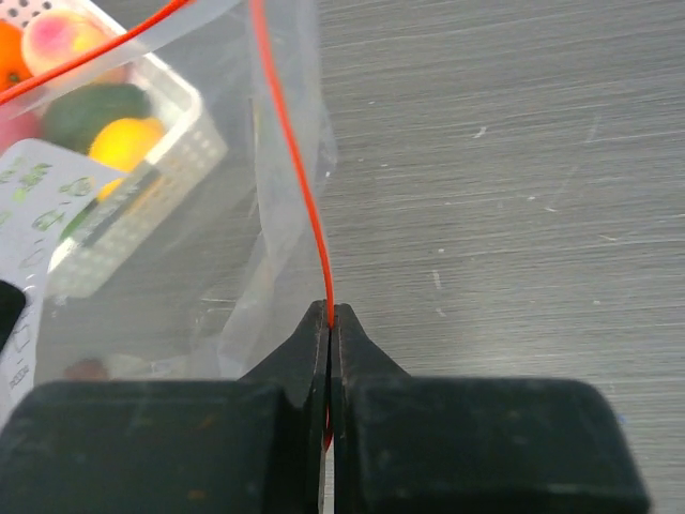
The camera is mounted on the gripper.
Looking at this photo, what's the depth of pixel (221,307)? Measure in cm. Looks like 37.3 centimeters.
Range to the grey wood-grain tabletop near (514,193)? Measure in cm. The depth is 35.2 centimeters.
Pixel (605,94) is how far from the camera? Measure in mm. The camera is 359 millimeters from pixel (605,94).
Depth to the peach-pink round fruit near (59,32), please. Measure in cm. Close to 36.9 centimeters.
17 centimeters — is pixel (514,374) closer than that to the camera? no
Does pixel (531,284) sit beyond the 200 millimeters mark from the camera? yes
